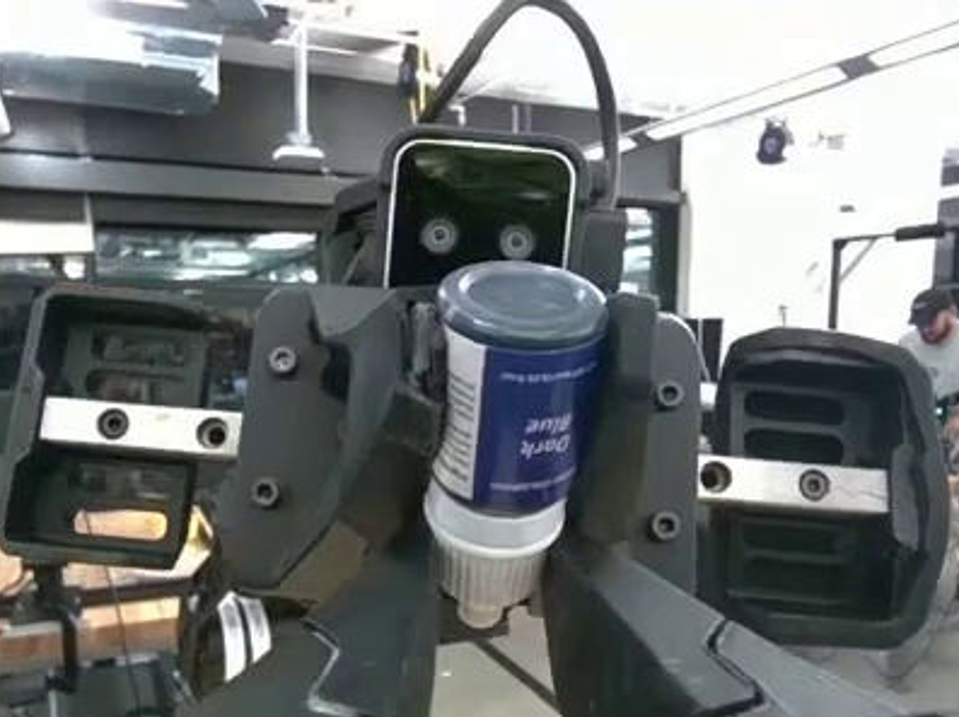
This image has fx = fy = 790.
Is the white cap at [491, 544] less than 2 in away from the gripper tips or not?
yes
